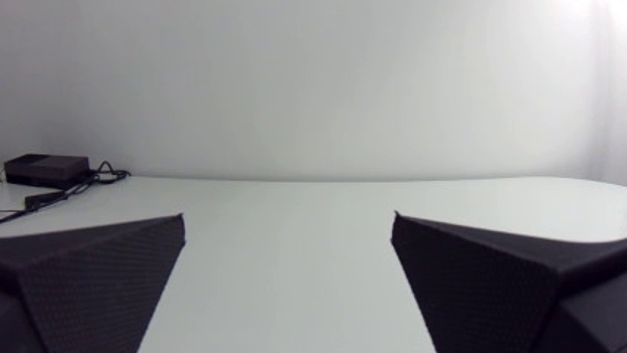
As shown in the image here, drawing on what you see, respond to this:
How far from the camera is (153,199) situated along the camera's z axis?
2.102 feet

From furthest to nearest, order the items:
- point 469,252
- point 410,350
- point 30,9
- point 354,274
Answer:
1. point 30,9
2. point 354,274
3. point 410,350
4. point 469,252

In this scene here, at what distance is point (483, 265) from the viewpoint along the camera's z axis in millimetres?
68

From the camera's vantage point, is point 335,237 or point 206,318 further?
point 335,237

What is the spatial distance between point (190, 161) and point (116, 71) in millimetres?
300

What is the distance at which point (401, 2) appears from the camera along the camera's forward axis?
70.1 cm

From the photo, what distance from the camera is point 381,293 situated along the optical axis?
39.0 cm

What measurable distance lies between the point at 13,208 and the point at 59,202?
0.369 feet

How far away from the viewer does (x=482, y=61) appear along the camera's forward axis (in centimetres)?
76.2

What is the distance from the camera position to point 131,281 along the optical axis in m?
0.072

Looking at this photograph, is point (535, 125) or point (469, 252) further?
point (535, 125)

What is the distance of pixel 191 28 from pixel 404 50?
0.510 metres

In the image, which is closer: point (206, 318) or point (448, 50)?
point (206, 318)

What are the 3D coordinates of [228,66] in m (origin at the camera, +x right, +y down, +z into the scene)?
(-0.195, -0.250, 0.722)

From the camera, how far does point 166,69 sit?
71.1 centimetres

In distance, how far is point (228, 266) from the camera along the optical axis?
0.436m

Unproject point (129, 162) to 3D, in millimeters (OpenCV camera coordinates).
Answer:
(-475, -26, 775)

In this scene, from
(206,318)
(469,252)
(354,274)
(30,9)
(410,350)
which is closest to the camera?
(469,252)

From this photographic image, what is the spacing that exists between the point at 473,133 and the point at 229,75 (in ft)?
2.112

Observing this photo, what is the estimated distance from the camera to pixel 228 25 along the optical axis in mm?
691

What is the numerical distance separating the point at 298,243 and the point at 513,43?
0.776 metres

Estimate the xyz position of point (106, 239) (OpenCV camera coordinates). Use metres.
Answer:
(-0.046, 0.015, 0.064)

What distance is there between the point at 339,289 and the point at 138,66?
680 mm
